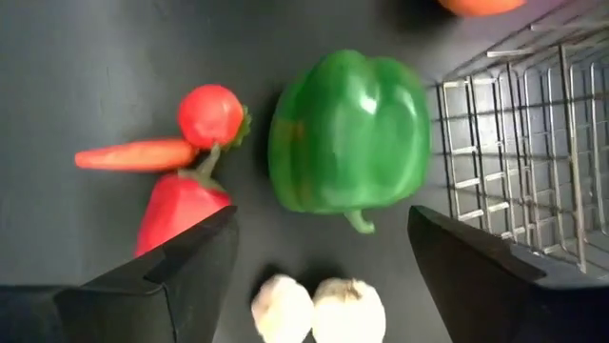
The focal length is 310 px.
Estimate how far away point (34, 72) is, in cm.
14.8
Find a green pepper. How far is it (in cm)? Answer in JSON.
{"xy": [348, 133], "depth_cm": 12.6}
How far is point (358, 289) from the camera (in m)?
0.182
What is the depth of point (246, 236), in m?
0.185
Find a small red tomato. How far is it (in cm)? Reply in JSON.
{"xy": [211, 113], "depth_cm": 15.0}
